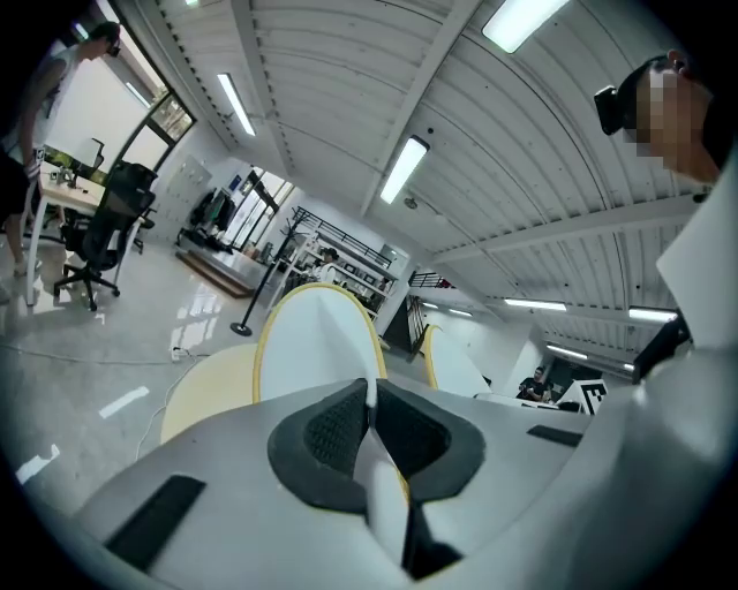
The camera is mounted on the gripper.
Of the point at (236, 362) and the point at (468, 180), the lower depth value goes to the point at (236, 362).
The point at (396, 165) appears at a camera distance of 1.6m.
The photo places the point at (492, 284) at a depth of 3.6m.
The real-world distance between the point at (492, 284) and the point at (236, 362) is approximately 4.6m.
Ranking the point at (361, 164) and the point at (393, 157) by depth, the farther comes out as the point at (361, 164).
